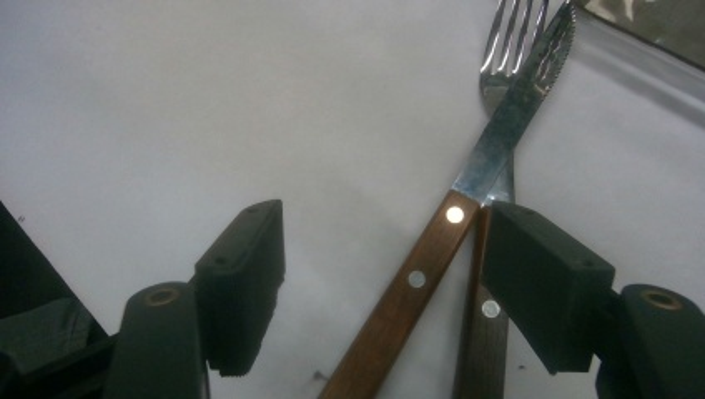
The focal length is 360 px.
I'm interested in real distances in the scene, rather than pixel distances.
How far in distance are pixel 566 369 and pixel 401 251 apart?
0.076 metres

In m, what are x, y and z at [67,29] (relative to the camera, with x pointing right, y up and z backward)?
(-0.153, 0.092, -0.193)

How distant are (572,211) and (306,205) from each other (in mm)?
105

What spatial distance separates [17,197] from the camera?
163mm

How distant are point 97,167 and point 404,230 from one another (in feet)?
0.465

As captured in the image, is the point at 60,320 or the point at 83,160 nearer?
the point at 83,160

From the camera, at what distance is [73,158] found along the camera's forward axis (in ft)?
0.546

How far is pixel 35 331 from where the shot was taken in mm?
205

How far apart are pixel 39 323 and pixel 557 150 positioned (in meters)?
0.288

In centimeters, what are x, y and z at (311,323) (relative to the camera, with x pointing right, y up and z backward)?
(-1.5, -4.6, -13.5)

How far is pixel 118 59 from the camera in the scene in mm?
183

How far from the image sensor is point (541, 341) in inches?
2.93

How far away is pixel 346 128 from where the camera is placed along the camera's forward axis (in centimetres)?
16.0

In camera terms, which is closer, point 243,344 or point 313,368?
point 243,344

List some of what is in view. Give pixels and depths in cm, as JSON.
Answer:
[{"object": "knife", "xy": [466, 216], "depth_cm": 13.3}, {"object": "fork", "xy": [502, 64], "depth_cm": 16.3}]

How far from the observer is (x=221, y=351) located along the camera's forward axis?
0.068m

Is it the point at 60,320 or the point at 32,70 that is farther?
the point at 60,320

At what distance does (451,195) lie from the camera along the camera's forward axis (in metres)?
0.137
